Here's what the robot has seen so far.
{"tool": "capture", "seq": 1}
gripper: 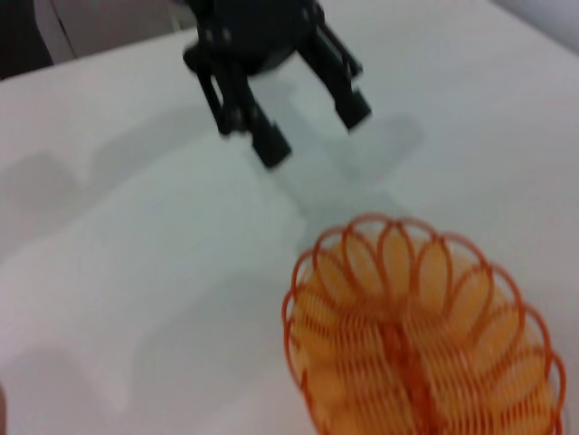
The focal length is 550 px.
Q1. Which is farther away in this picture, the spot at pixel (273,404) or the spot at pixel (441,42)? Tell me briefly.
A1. That's the spot at pixel (441,42).

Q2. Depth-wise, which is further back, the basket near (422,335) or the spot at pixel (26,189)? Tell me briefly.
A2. The spot at pixel (26,189).

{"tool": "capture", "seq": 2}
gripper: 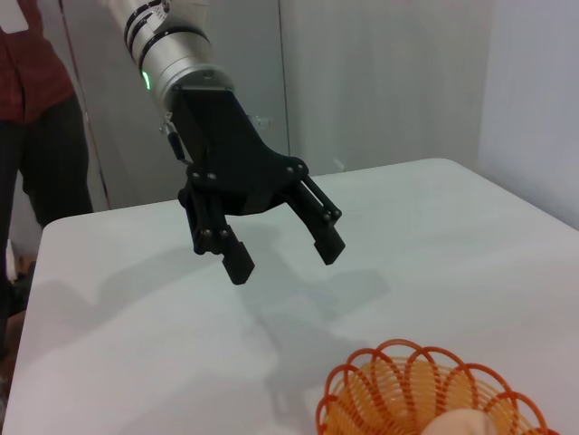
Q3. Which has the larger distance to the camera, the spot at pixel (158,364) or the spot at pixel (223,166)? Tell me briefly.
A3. the spot at pixel (158,364)

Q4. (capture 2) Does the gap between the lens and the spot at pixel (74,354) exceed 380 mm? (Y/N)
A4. Y.

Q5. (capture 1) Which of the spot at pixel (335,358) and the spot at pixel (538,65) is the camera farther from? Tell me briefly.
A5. the spot at pixel (538,65)

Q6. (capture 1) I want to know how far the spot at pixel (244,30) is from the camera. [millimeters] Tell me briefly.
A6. The camera is 315 mm from the spot at pixel (244,30).

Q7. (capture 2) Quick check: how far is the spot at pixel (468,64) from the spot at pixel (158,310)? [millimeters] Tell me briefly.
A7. 695 mm or so.

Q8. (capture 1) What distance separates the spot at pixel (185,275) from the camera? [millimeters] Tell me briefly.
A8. The depth is 426 mm.

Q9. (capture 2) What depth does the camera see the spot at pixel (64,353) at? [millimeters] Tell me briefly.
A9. 490 mm, roughly.

